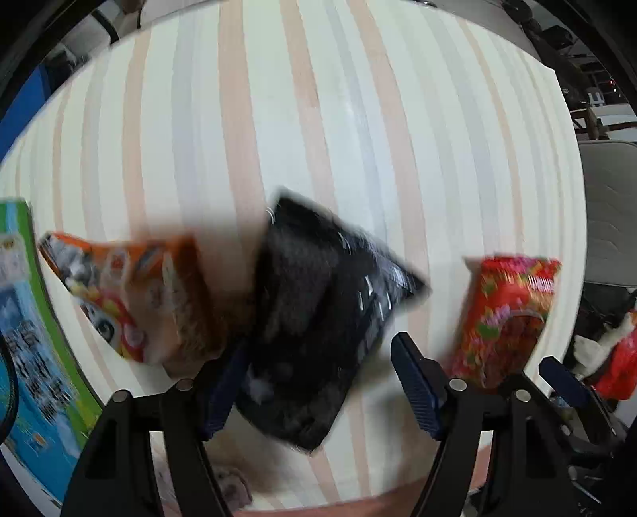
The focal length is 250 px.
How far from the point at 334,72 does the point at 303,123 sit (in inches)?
1.35

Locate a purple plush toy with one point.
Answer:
(235,487)

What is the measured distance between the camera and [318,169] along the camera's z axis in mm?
102

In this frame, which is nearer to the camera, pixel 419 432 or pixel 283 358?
pixel 283 358

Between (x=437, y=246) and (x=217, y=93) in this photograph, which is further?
(x=437, y=246)

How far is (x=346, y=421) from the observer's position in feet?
0.452

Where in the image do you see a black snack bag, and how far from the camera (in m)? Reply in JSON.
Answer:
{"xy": [318, 318], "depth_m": 0.093}

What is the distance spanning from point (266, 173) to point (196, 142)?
0.038 m

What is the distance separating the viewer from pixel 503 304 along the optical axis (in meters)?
0.110

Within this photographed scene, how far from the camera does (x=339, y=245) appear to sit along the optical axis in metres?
0.094

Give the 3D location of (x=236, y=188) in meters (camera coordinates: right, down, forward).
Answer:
(-0.037, -0.036, 0.099)

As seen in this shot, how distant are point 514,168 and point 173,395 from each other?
216mm

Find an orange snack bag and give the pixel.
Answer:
[131, 294]

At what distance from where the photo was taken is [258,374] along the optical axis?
0.321 ft

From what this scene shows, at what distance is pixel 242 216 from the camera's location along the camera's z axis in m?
0.102

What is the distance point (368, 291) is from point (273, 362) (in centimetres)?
4.9

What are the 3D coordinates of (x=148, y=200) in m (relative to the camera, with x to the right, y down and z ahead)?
(-0.083, -0.033, 0.093)

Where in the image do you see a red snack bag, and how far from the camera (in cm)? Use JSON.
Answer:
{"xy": [506, 318], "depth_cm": 10.9}

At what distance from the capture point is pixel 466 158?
11.0cm

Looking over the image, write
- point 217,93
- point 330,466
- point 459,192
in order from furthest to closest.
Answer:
point 330,466
point 459,192
point 217,93

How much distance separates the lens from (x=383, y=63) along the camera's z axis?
9.2cm
